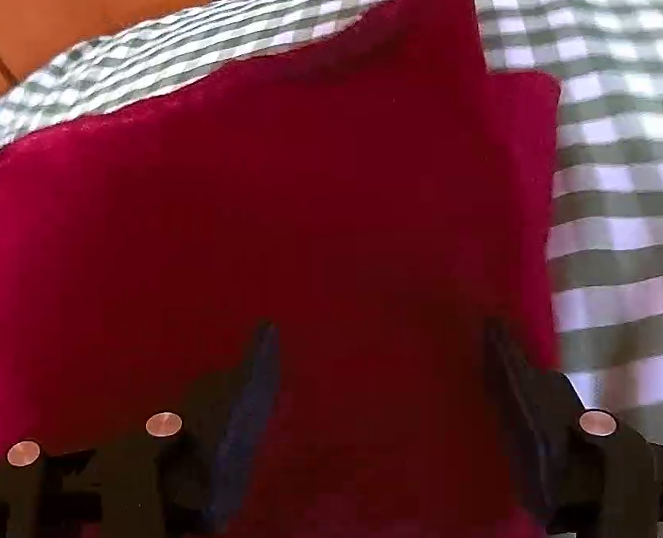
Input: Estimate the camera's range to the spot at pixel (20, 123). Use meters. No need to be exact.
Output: 0.45 m
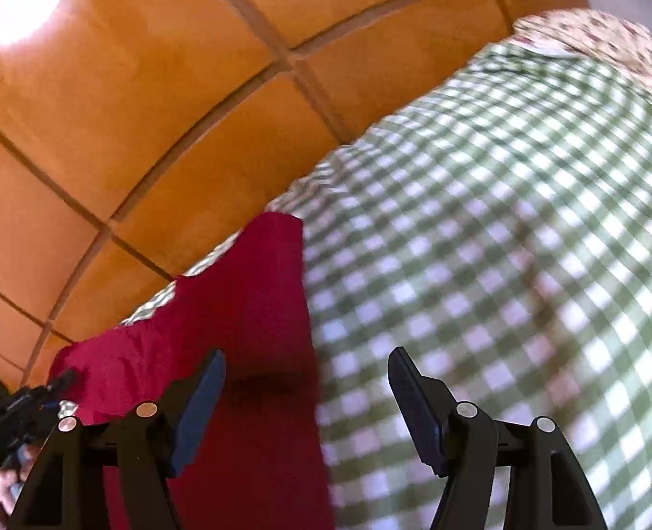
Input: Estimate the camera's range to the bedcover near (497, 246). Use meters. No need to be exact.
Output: 0.18 m
